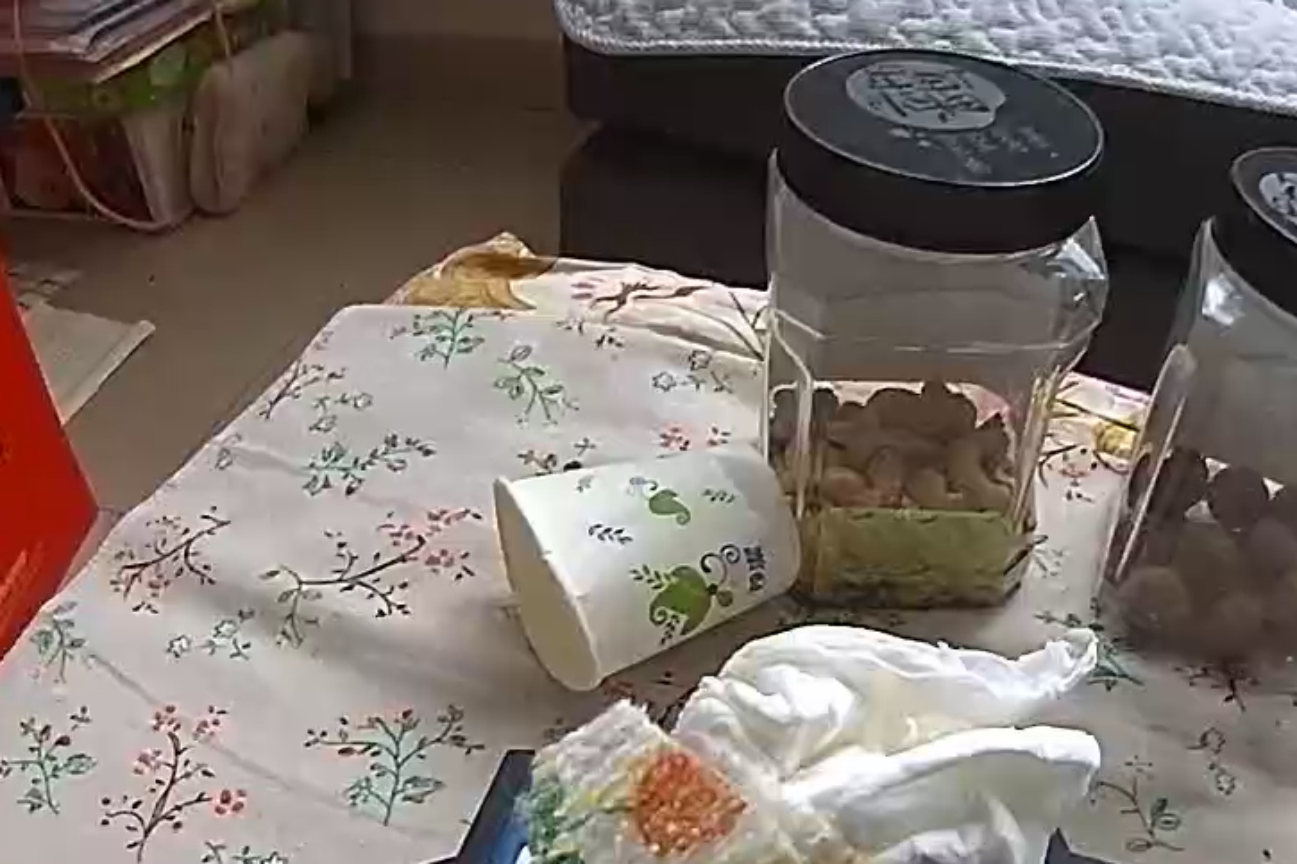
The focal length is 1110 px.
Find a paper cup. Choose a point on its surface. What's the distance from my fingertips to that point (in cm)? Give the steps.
Where the fingertips would meet: pixel (761, 799), depth ≈ 13.1 cm
Paper cup: pixel (621, 557), depth ≈ 31.9 cm
Forward = object depth − fingertip depth = 31.9 − 13.1 = 18.8 cm
Right of the fingertips ≈ -4.1 cm
Down from the fingertips ≈ -2.2 cm
Straight-line distance = √(forward² + right² + down²) = √(18.8² + (-4.1)² + (-2.2)²) = 19.4 cm
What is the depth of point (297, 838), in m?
0.30
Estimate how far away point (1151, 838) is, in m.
0.32
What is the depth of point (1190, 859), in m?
0.31
